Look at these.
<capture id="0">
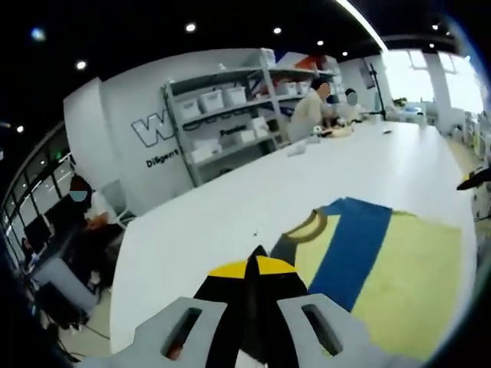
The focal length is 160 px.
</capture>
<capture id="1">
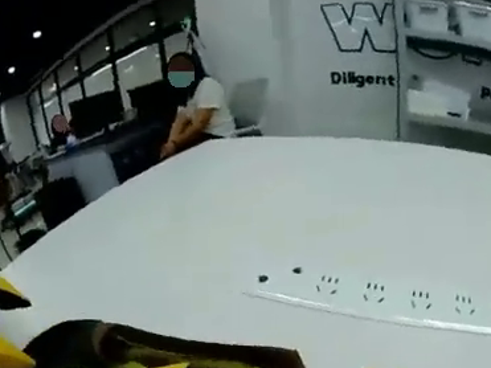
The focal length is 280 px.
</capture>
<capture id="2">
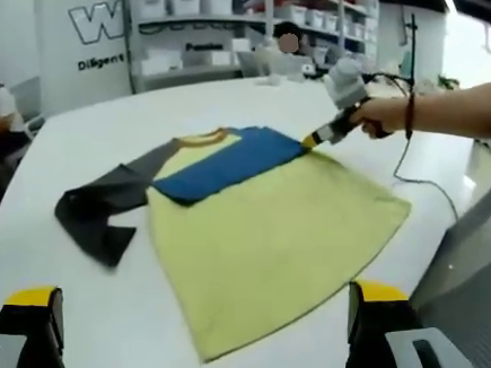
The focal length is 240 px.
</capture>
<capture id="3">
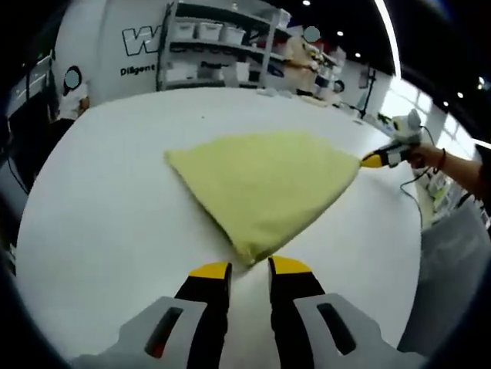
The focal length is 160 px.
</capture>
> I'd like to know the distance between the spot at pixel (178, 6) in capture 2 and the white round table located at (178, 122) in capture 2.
185.2 cm
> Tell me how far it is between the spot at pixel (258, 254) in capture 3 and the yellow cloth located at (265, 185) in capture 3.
9.8 cm
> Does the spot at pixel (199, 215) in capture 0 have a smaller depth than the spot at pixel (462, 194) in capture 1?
no
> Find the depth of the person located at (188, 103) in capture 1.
188.9 cm
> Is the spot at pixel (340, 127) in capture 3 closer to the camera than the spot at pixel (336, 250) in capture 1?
no
